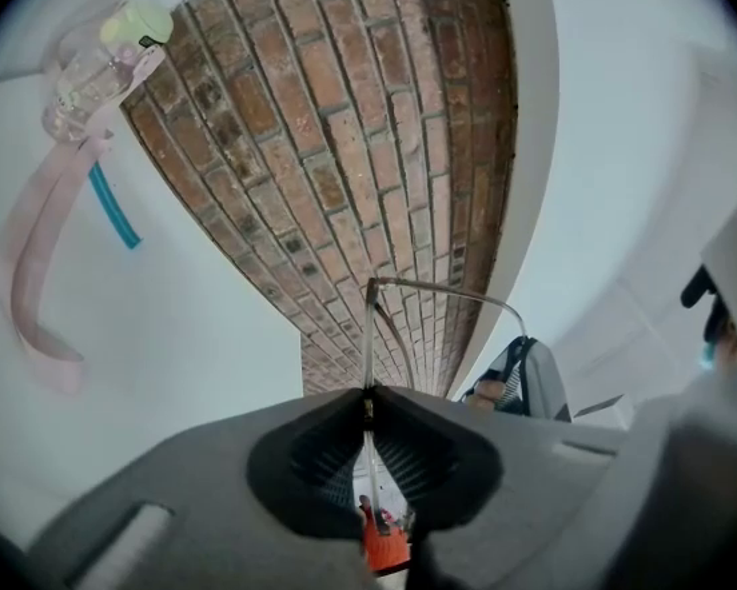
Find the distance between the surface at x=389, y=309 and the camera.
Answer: 69.0cm
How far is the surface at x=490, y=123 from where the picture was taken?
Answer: 30.7cm
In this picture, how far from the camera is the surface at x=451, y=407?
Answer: 7.6cm
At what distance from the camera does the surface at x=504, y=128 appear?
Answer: 31.8cm
